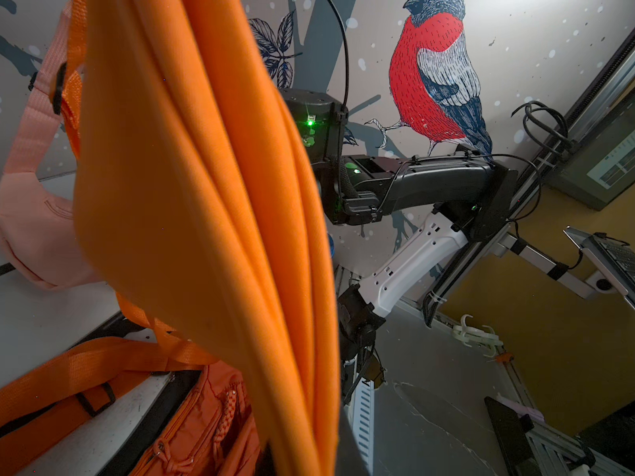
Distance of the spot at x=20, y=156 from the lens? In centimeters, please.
38.2 cm.
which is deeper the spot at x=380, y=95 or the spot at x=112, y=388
The spot at x=380, y=95.
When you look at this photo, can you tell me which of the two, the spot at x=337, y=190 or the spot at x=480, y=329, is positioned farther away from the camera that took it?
The spot at x=480, y=329.
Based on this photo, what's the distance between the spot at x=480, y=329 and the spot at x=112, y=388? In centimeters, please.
91.3 cm.
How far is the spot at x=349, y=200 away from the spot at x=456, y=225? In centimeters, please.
23.6 cm.
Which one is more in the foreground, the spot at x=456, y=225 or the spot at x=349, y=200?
The spot at x=349, y=200.
